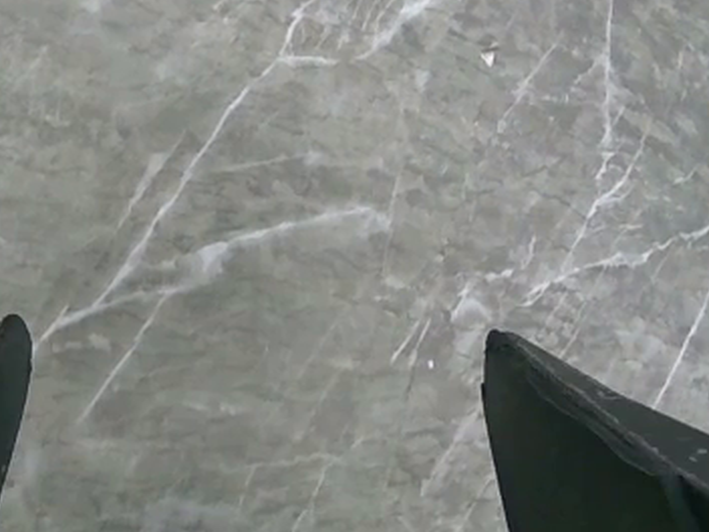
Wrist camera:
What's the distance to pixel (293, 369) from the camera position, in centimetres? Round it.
The camera is 34 centimetres from pixel (293, 369).
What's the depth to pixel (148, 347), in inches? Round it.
It's roughly 12 inches from the lens.
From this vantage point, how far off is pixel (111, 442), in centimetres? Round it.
Maybe 29 centimetres.
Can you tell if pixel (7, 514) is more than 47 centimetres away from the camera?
No.
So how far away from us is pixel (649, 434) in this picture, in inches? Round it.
Its depth is about 4 inches.
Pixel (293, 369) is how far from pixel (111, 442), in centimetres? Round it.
Around 8 centimetres, point to point.
